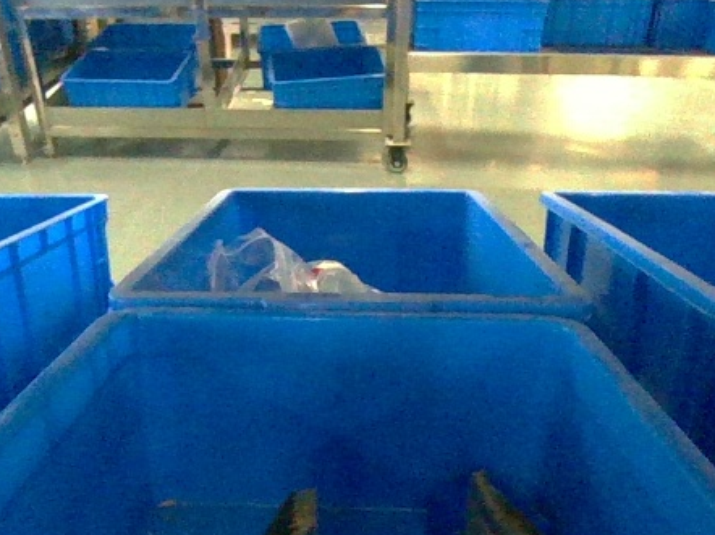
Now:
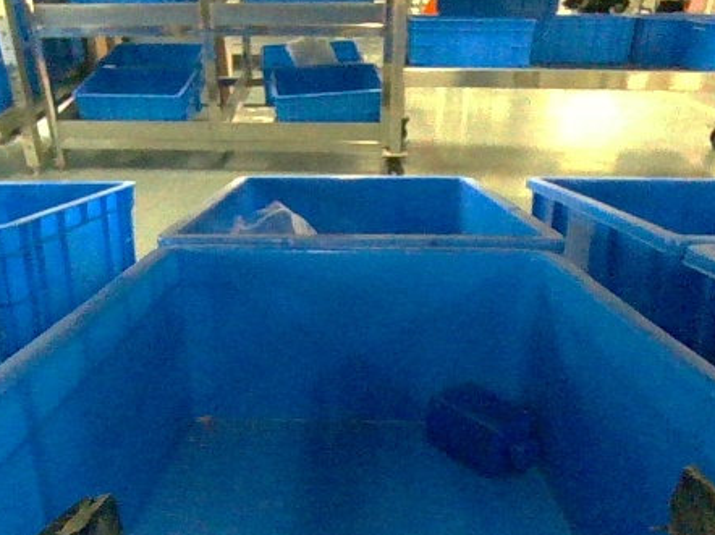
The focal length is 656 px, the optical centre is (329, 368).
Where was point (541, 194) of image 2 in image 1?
[556, 214]
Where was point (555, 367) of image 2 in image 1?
[581, 472]
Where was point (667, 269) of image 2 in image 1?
[710, 332]
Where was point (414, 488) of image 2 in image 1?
out of view
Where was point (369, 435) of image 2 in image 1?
[358, 529]
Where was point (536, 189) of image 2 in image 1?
[550, 207]
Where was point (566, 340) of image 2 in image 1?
[597, 445]
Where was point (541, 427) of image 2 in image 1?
out of view
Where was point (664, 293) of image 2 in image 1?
[706, 360]
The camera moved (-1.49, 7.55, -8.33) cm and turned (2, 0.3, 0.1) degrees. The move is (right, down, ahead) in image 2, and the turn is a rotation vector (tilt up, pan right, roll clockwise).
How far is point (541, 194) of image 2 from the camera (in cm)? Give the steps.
Same point in image 1: (556, 214)
Lens distortion: small
Corrected for the turn = (556, 214) rotated by (-2, -0.3, -0.1) degrees = (550, 238)
Parallax in y = 238 - 194 = 44 px
Pixels from centre = 238 - 368 = -130 px
Depth = (focal length * move down - pixels from centre * move ahead) / parallax = (656 * 7.55 - (-130) * (-8.33)) / 44 = (4952.8 - 1082.9) / 44 = 3869.9 / 44 = 88.0 cm
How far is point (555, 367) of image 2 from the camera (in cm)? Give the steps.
Same point in image 1: (581, 472)
Lens distortion: small
Corrected for the turn = (581, 472) rotated by (-2, -0.3, -0.1) degrees = (579, 495)
Parallax in y = 495 - 367 = 128 px
Pixels from centre = 495 - 368 = 127 px
Depth = (focal length * move down - pixels from centre * move ahead) / parallax = (656 * 7.55 - 127 * (-8.33)) / 128 = (4952.8 - (-1057.91)) / 128 = 6010.71 / 128 = 47.0 cm
